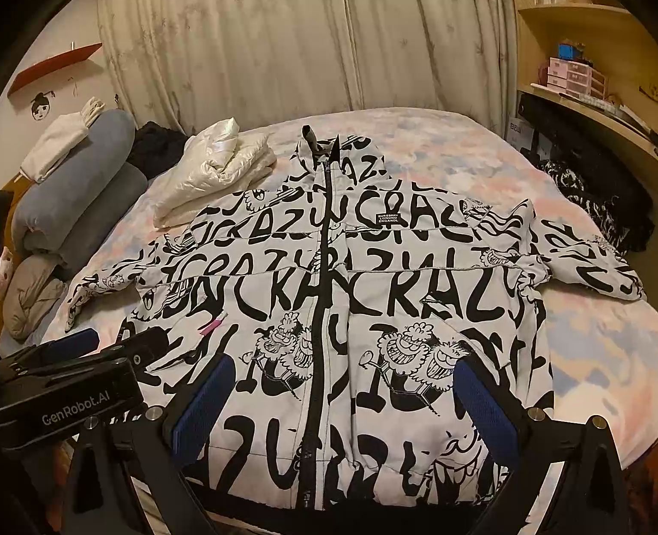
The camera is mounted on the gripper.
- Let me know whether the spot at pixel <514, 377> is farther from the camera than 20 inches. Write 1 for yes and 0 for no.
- 0
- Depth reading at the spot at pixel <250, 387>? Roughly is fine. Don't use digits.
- Twelve inches.
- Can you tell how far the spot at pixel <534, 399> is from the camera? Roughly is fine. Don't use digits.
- Eight inches.
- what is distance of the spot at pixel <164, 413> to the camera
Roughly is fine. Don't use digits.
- Three inches.
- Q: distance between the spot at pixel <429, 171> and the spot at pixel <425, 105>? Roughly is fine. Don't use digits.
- Forty-four inches.
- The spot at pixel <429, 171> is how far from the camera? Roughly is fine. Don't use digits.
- Thirty inches.
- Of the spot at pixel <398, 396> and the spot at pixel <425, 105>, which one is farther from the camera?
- The spot at pixel <425, 105>.
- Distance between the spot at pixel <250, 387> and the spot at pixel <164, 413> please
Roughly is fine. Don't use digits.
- Ten inches.
